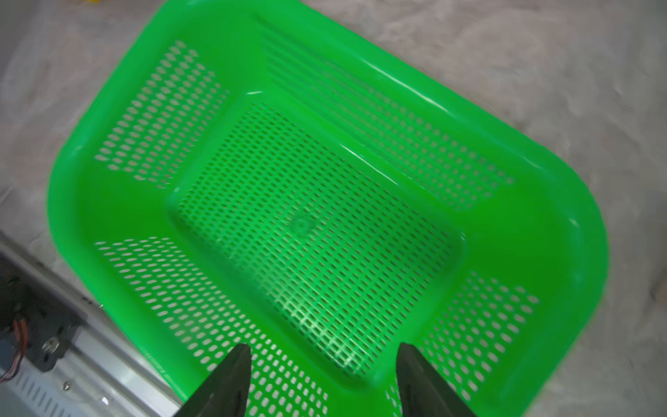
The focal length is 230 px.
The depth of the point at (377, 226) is 10.0 inches.
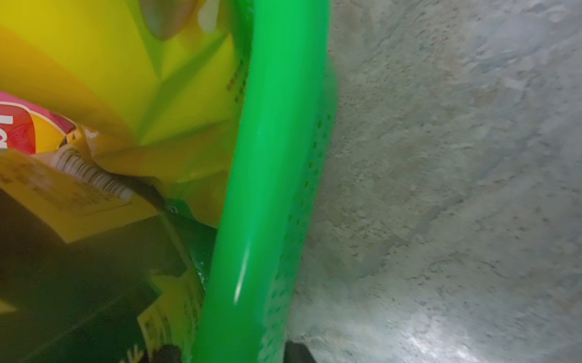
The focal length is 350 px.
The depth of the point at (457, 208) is 5.5 inches.
